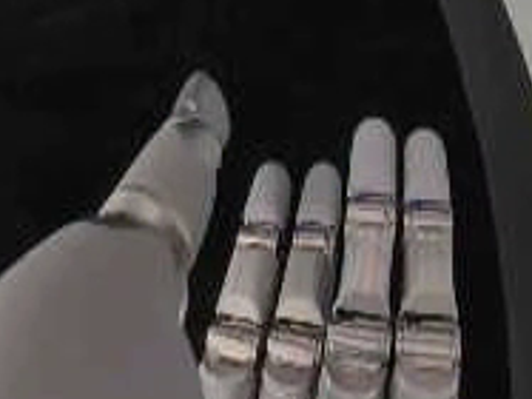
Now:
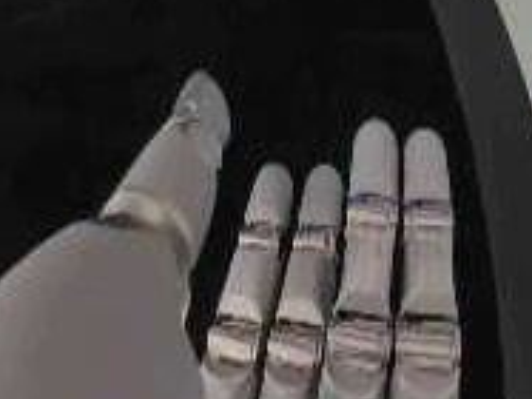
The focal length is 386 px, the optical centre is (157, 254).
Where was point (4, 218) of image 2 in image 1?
[12, 222]
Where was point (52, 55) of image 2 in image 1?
[61, 60]
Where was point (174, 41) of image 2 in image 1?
[183, 46]
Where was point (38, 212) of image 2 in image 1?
[46, 217]
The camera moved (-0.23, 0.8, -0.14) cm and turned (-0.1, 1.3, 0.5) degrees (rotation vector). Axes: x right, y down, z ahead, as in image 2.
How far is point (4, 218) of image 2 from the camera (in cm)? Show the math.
In image 1: (12, 222)
Lens distortion: too large to triangulate
Depth by eye ≈ 75.6 cm
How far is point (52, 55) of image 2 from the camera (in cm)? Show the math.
In image 1: (61, 60)
Lens distortion: too large to triangulate
Depth by eye ≈ 81.5 cm
